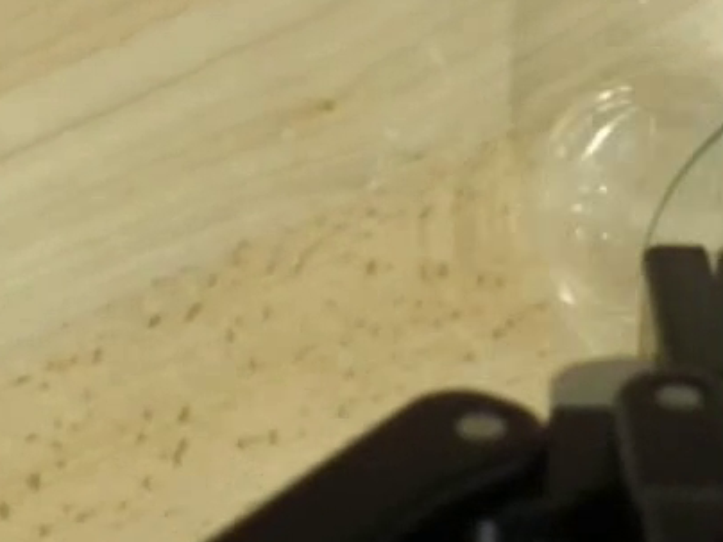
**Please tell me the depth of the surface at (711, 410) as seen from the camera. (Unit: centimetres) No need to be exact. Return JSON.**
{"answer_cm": 12}

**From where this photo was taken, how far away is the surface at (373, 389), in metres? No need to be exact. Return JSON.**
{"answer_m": 0.26}

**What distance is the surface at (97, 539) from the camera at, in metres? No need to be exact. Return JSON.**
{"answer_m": 0.27}

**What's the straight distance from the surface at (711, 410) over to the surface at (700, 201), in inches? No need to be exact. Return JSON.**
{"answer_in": 5}

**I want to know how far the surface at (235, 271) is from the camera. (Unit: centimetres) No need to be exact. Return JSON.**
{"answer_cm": 26}

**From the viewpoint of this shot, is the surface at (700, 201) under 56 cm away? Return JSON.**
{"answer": true}

